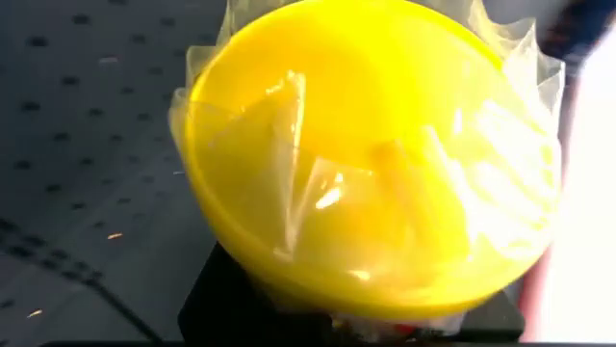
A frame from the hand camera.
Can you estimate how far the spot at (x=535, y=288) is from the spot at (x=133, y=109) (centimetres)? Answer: about 34.4 cm
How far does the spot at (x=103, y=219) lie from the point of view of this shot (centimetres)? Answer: about 25.1 cm
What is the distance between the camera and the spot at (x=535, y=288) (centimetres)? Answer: about 25.6 cm
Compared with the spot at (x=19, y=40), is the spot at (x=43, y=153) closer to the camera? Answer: no
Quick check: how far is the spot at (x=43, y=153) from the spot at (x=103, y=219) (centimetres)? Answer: about 7.0 cm
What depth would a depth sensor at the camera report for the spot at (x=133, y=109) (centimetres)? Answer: about 23.9 cm
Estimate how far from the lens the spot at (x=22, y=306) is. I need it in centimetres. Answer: about 22.6 cm
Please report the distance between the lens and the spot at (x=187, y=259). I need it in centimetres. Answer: about 26.3 cm
